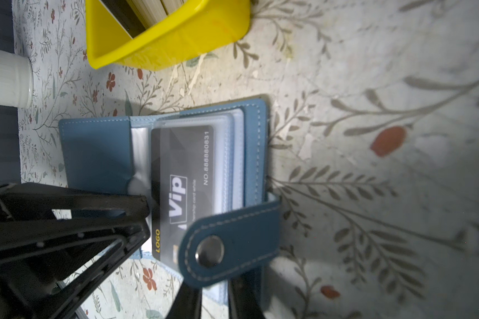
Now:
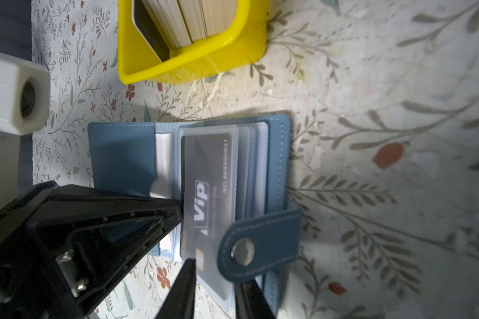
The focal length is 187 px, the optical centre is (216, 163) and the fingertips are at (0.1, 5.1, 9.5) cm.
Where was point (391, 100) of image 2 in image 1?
[392, 76]
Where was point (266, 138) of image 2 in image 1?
[242, 125]
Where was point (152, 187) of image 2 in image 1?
[130, 183]
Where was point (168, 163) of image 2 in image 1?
[145, 158]
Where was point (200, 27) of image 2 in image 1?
[177, 2]
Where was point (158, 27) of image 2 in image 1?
[130, 4]
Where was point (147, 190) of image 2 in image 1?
[125, 186]
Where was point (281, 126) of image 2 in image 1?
[258, 112]
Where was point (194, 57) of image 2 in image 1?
[164, 30]
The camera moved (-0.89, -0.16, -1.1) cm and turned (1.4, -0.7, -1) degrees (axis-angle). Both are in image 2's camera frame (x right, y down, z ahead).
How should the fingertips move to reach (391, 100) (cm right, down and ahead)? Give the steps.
In image 1: (392, 76)
Lens distortion: small
With the camera's turn undone = (392, 76) rotated by (-1.4, 0.7, 1) degrees = (396, 84)
Shift in y = 84 - 100 = -16 px
Pixels from centre = 84 - 163 = -79 px
Depth = (focal length * move down - pixels from centre * move ahead) / shift = (187 * (-0.16) - (-79) * (-1.1)) / (-16) = (-29.92 - 86.9) / (-16) = -116.82 / (-16) = 7.3 cm
Right of the camera ≈ 6.9 cm
Down from the camera ≈ -2.3 cm
From the fingertips = (right, down, depth) - fingertips = (6.9, -2.3, 7.3) - (0.1, 5.1, 9.5) = (6.8, -7.4, -2.2) cm
Would closing now pinch that exact spot? no
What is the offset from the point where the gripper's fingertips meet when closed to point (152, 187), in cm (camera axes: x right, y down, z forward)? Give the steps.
In image 1: (130, 183)
Lens distortion: small
With the camera's turn undone = (130, 183) rotated by (-1.4, 0.7, 1) degrees = (132, 186)
Shift in x = 132 - 152 = -20 px
Pixels from centre = 132 - 216 = -84 px
Depth = (focal length * move right - pixels from centre * move ahead) / shift = (187 * (-0.89) - (-84) * (-1.1)) / (-20) = (-166.43 - 92.4) / (-20) = -258.83 / (-20) = 12.9 cm
Right of the camera ≈ -4.4 cm
Down from the camera ≈ 1.5 cm
From the fingertips = (right, down, depth) - fingertips = (-4.4, 1.5, 12.9) - (0.1, 5.1, 9.5) = (-4.5, -3.6, 3.4) cm
Would closing now pinch that exact spot? no
